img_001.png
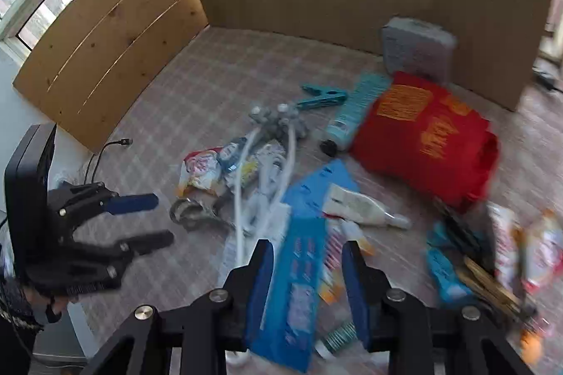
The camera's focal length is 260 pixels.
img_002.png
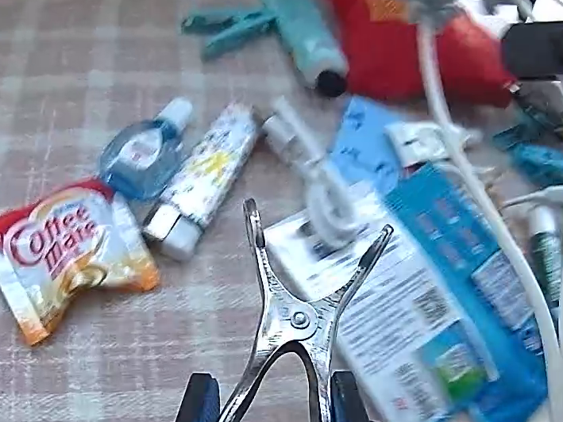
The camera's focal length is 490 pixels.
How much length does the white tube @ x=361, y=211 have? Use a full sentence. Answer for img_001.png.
Based on the photo, the length of the white tube @ x=361, y=211 is estimated at 7.0 cm.
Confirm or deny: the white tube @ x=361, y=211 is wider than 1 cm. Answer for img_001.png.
Yes
